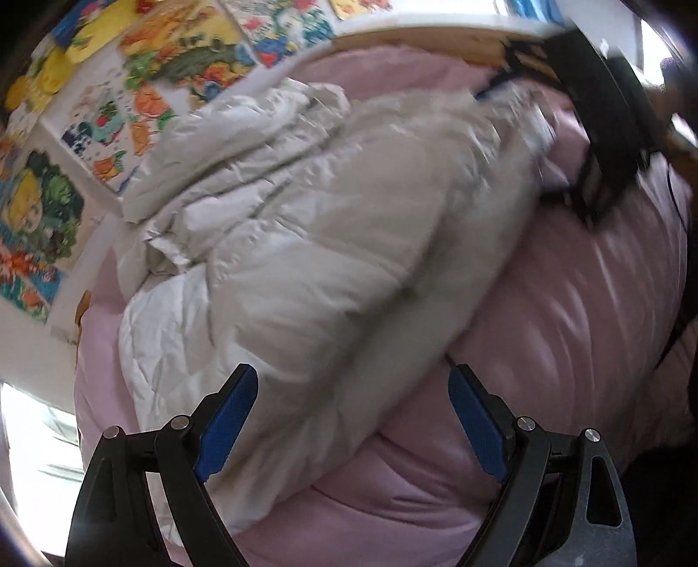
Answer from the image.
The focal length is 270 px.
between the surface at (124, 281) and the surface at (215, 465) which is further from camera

The surface at (124, 281).

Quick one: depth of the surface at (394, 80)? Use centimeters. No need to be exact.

35 centimeters.

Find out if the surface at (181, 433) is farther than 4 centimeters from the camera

Yes.

